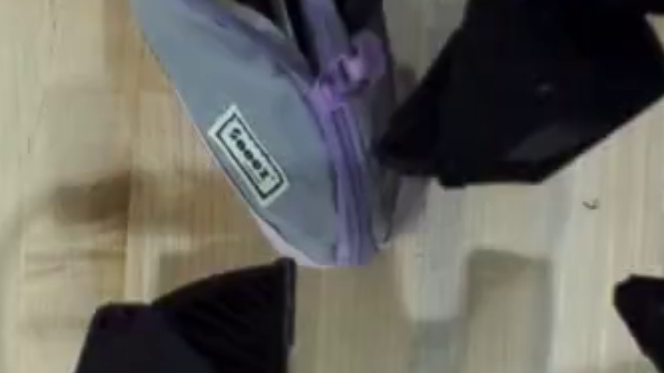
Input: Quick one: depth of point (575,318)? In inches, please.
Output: 14.1 inches
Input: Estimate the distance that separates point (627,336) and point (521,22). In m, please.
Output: 0.245 metres
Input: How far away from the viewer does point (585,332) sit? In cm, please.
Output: 35.9 centimetres
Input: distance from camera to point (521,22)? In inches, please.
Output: 6.6 inches
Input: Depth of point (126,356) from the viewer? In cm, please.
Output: 13.6 centimetres
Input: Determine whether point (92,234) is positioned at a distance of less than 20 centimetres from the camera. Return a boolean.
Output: False
